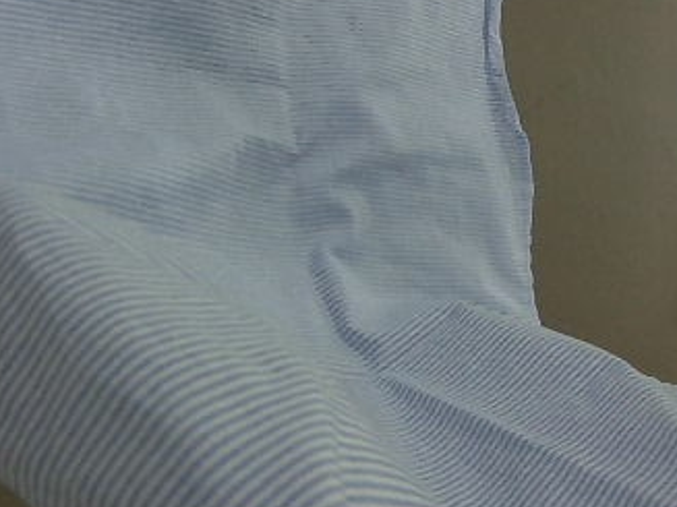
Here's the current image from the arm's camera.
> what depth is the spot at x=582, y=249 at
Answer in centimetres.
Approximately 56.2 cm.
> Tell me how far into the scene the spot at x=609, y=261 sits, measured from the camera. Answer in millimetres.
About 580 mm.
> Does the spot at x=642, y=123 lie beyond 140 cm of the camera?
No.
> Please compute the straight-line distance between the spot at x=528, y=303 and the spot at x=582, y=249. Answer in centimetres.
7.0 cm or so.
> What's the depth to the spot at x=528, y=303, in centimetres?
It's roughly 51.4 cm from the lens.
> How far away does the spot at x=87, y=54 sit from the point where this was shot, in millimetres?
The camera is 349 mm from the spot at x=87, y=54.
